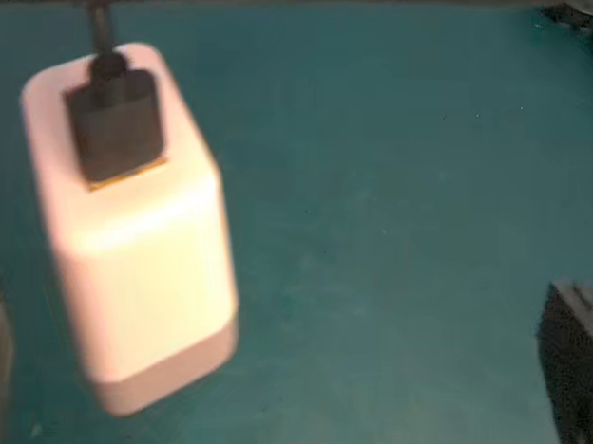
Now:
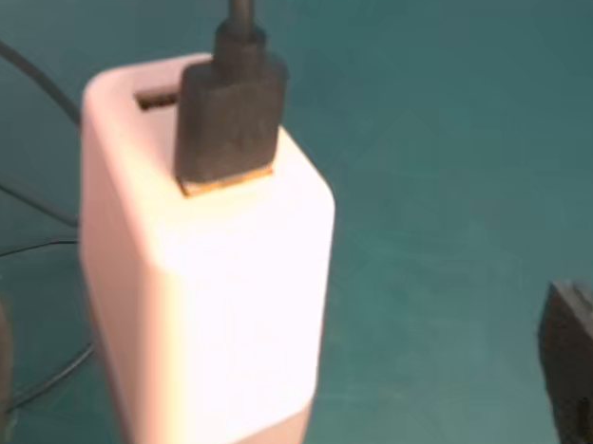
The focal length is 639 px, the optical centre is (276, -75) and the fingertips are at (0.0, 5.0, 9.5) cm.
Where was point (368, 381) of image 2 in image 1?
[261, 352]
